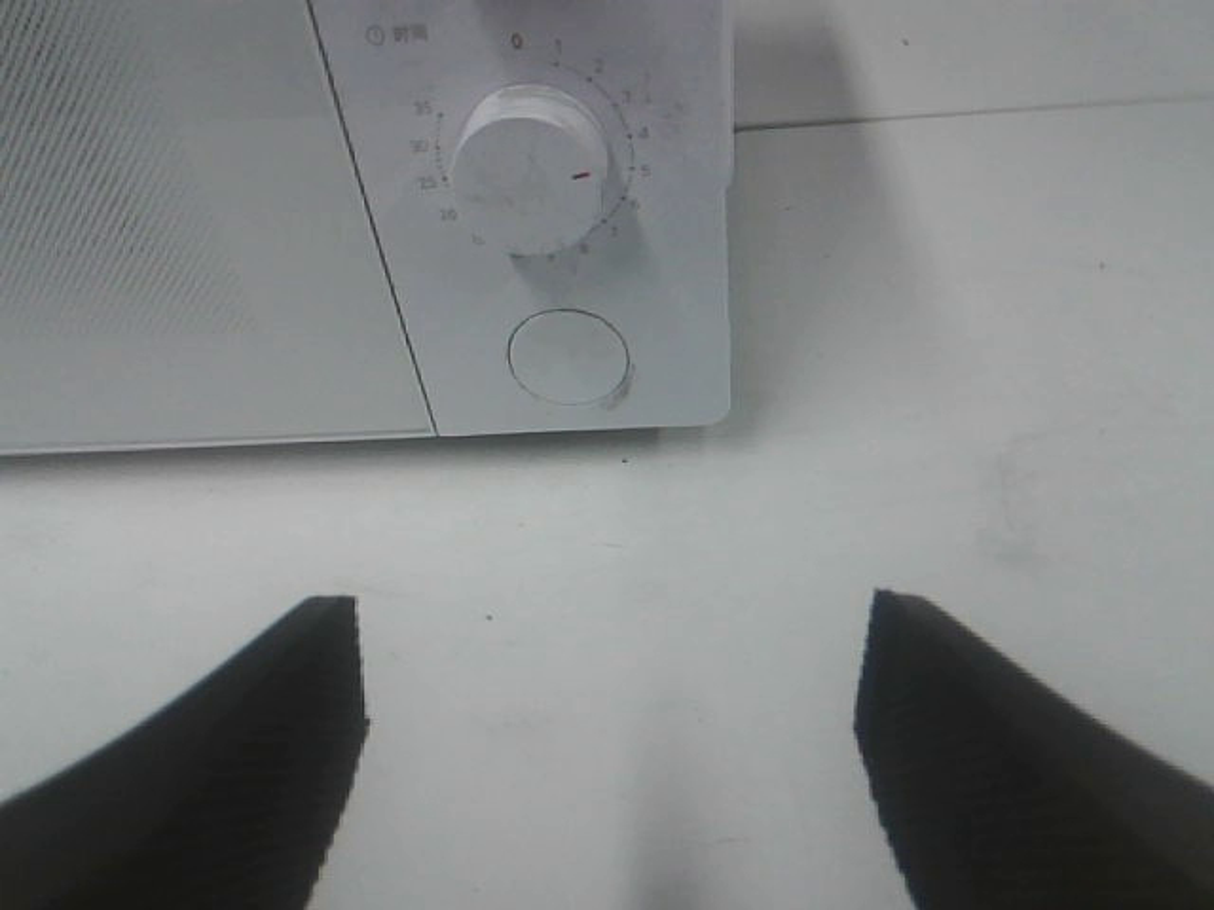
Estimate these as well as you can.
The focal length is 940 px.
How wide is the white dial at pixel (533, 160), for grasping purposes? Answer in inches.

Approx. 1.4in.

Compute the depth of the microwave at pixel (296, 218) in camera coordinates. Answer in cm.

Approx. 25.4cm.

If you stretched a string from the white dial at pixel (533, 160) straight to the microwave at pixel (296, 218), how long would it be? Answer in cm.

Approx. 7.5cm.

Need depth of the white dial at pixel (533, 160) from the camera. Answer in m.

Approx. 0.219m.

